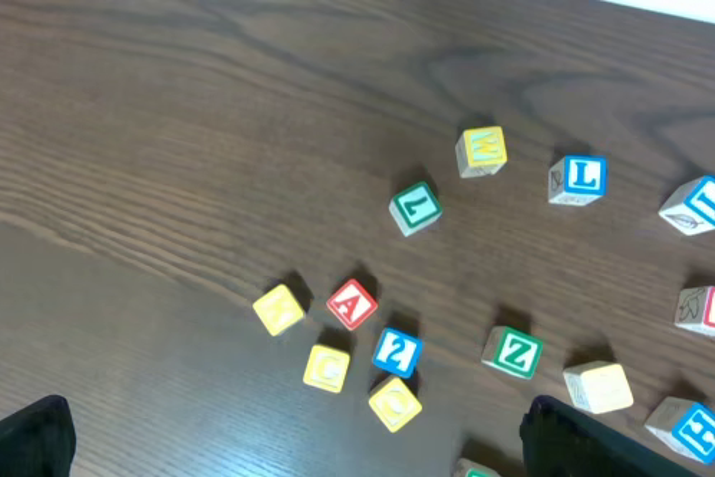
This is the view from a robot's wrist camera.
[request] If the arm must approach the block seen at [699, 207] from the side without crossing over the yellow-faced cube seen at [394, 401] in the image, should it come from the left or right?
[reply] right
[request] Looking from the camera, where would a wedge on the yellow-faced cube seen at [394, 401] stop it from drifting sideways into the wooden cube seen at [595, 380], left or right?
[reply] right
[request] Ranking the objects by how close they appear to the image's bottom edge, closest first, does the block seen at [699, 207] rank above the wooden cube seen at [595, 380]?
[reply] no
